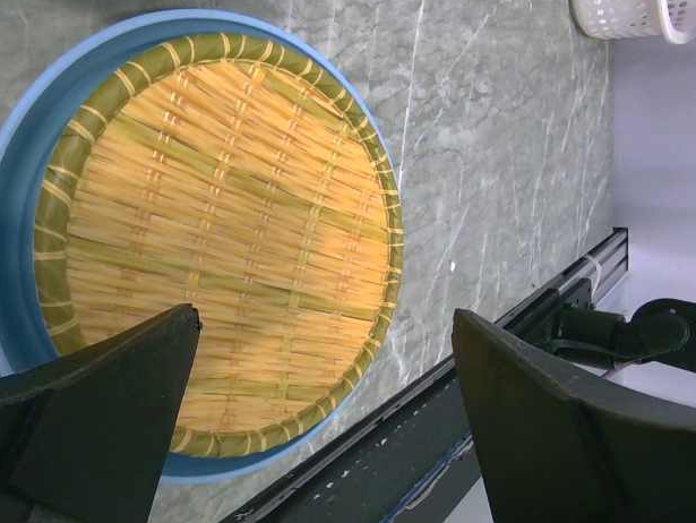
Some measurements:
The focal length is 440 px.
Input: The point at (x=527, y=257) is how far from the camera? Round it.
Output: That's 45 cm.
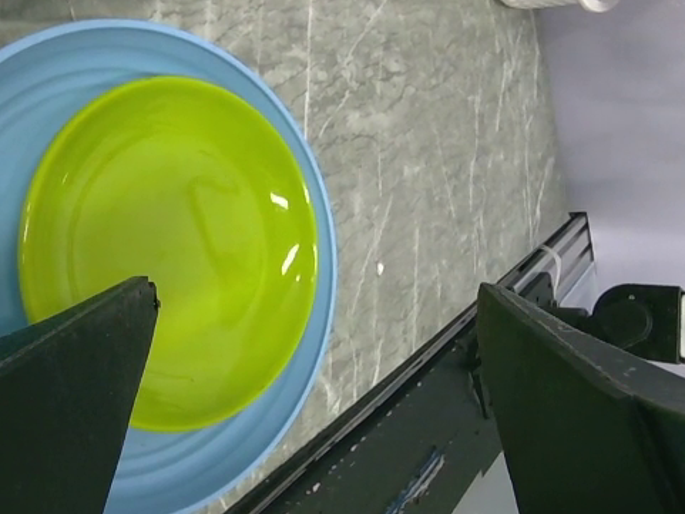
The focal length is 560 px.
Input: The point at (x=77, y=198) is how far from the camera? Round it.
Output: That's 21 cm.
